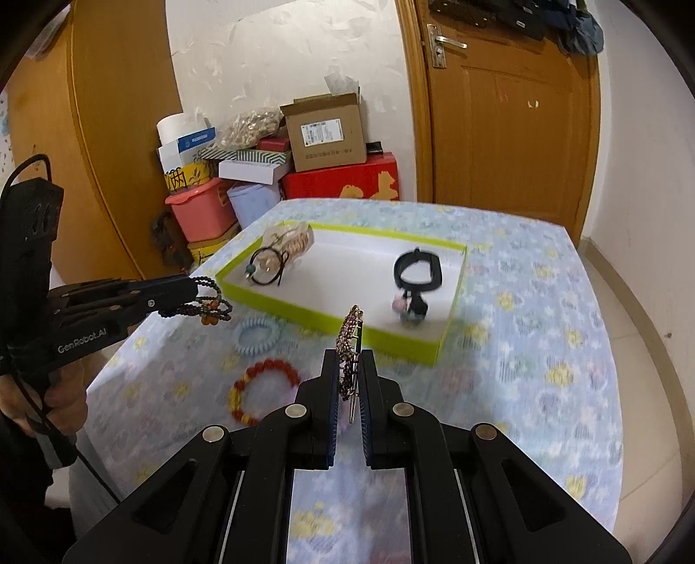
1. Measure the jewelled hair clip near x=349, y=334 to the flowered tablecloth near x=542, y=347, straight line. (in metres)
Roughly 0.198 m.
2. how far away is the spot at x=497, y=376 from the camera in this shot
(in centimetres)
Maybe 19.3 cm.
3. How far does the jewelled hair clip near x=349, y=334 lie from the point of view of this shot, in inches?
Looks like 5.6 in.
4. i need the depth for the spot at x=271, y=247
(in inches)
I'd estimate 13.1 in.
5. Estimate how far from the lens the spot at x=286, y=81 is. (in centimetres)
76.0 cm or so.
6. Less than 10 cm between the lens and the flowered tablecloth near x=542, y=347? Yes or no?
No.
